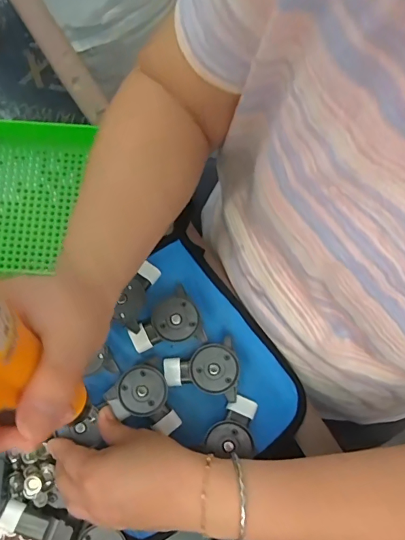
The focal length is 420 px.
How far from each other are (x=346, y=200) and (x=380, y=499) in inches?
7.39

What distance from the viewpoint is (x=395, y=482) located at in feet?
0.878

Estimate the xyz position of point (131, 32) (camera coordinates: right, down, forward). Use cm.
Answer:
(-11.9, -37.6, 73.3)

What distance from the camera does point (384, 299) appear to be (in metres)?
0.270

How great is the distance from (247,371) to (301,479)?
0.393 ft

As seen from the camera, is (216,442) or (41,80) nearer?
(216,442)

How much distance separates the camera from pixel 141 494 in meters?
0.266

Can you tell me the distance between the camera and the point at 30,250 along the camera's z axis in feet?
1.292

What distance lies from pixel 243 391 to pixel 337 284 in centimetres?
13.9

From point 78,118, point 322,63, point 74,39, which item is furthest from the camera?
point 74,39

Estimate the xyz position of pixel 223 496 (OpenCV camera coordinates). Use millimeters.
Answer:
(13, 147, 258)

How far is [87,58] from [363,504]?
0.754 metres

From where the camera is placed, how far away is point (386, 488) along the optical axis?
266 mm

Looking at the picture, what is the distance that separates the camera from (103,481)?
0.268m

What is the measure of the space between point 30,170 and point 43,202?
3.6 cm

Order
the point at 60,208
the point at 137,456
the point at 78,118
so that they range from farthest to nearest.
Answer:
1. the point at 78,118
2. the point at 60,208
3. the point at 137,456

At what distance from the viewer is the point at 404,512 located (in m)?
0.254

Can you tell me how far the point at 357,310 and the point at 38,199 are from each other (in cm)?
30.6

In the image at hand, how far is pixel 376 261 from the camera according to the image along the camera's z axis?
0.871 feet

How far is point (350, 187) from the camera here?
257 millimetres

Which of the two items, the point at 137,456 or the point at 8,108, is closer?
the point at 137,456

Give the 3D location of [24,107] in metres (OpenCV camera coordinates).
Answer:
(-0.189, -0.165, 0.453)

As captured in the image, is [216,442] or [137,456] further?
[216,442]
